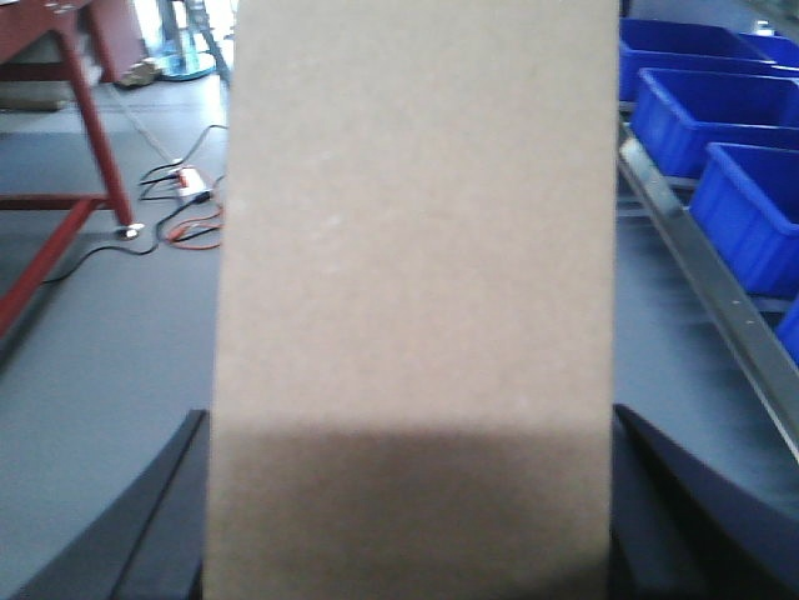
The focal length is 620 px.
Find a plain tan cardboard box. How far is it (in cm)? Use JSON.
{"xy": [412, 288], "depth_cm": 7.7}
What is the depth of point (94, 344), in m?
1.666
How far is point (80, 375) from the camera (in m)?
1.572
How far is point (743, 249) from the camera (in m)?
1.028
